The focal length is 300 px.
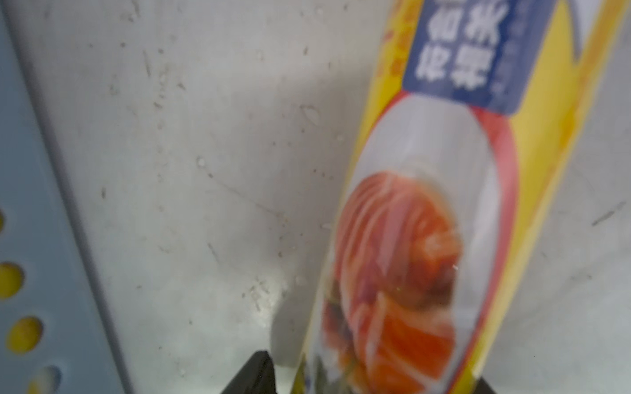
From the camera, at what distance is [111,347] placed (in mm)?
115

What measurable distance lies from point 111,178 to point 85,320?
4.2 cm

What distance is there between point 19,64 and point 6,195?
3.7 cm

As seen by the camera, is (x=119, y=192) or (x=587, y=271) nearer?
(x=587, y=271)

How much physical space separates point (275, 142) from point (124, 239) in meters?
0.059

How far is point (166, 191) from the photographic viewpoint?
0.099m

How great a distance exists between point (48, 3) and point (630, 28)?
0.155 meters

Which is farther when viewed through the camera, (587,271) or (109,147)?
(109,147)

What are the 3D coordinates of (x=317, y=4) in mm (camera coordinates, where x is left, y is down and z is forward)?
(-1, -47, 79)

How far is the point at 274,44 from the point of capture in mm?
83

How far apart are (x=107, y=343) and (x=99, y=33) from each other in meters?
0.091

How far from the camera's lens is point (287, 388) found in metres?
0.106

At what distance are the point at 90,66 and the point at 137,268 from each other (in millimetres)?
59

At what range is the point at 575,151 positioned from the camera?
0.072 meters

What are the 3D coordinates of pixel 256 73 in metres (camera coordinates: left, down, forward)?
(0.016, -0.032, 0.086)

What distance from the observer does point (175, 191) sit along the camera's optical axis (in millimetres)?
98

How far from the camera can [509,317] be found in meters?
0.085

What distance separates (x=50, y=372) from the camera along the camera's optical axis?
0.093 meters

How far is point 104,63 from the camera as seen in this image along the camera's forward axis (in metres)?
0.094

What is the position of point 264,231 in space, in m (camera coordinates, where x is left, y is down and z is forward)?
(0.015, 0.010, 0.096)
